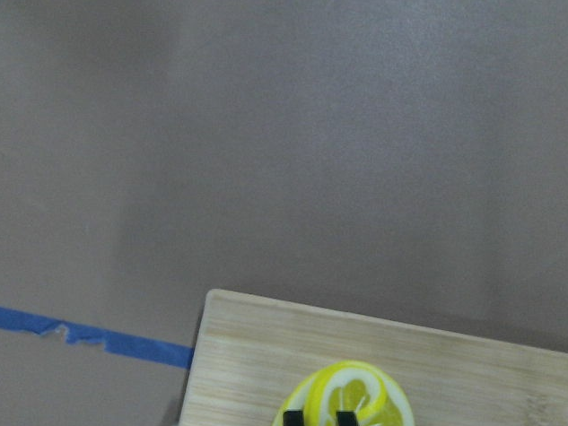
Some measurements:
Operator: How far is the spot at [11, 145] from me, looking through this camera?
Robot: ~21.9 centimeters
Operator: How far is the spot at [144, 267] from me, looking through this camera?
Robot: ~21.0 centimeters
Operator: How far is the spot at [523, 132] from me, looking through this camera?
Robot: ~22.9 centimeters
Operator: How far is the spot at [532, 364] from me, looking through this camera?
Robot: ~19.0 centimeters
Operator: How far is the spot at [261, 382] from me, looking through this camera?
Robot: ~18.5 centimeters
